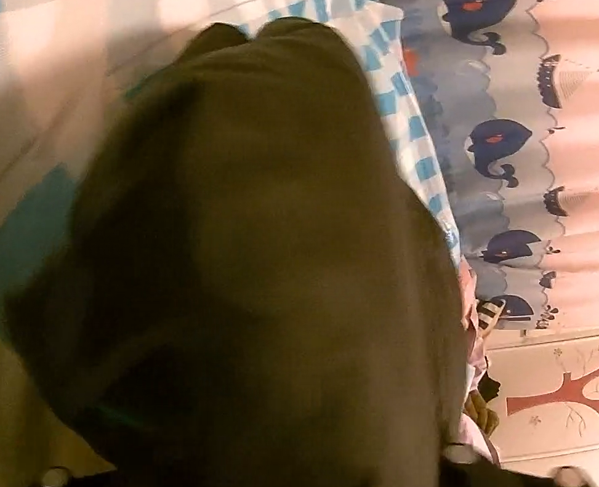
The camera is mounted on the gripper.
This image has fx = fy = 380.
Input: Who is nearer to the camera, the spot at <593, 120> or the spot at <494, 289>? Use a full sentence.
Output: Weighing the spot at <593, 120> against the spot at <494, 289> for camera distance, the nearer is the spot at <593, 120>.
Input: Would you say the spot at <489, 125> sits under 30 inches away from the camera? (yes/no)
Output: no
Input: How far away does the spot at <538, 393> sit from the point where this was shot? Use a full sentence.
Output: Seen from the camera, the spot at <538, 393> lies at a depth of 59.8 inches.
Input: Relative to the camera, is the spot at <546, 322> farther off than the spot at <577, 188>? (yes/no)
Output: yes
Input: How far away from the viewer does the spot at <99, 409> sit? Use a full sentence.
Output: The spot at <99, 409> lies at roughly 2.3 inches from the camera.
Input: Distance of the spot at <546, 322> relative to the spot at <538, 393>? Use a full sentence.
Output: The actual distance between the spot at <538, 393> and the spot at <546, 322> is close to 14.1 inches.
